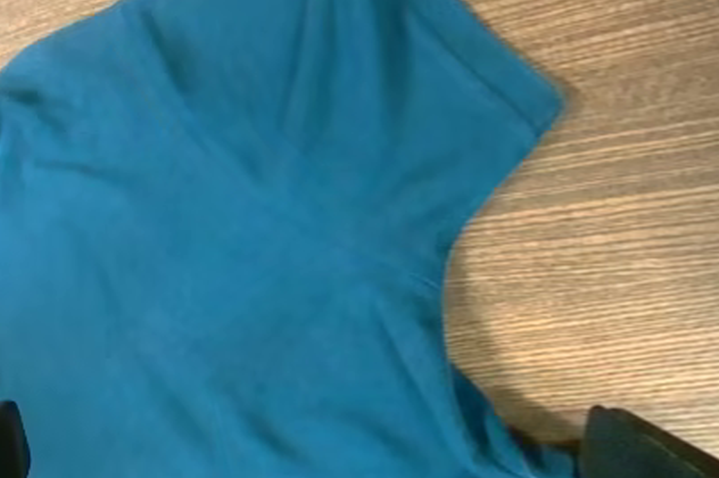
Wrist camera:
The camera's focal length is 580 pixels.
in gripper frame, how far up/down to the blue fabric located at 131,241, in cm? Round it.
down: 7 cm
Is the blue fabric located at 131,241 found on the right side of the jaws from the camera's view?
no
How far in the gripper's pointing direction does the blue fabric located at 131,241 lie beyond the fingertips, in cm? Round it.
22 cm
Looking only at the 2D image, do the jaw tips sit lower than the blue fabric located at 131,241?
yes
